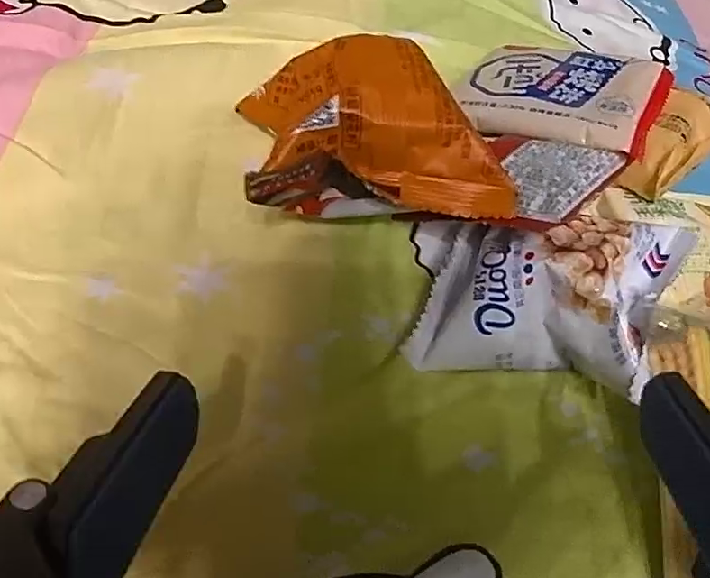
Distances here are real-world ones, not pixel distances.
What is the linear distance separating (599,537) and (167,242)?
160mm

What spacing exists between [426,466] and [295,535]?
1.60 inches

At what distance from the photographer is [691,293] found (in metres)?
0.180

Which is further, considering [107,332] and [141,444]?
[107,332]

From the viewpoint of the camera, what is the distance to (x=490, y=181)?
0.498ft

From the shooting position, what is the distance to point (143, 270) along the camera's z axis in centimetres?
16.0

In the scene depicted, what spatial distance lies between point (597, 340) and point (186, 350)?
11.5cm

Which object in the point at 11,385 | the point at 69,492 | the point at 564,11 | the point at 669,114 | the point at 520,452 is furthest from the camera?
the point at 564,11

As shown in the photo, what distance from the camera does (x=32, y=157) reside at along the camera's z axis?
16.0cm

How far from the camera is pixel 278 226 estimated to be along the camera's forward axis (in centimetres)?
17.8

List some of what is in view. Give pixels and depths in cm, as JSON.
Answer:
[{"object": "white nut bag", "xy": [514, 311], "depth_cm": 15.5}, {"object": "bedsheet", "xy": [64, 221], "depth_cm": 15.8}]

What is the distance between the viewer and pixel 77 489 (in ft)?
0.246

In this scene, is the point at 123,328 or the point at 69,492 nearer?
the point at 69,492

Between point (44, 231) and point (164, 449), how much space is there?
0.096 metres

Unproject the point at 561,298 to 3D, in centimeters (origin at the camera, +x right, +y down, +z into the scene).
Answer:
(5.8, 0.4, 14.8)

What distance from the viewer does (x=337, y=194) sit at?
16.3 centimetres

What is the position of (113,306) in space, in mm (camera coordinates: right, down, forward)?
(-71, 6, 152)

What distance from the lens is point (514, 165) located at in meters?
0.164
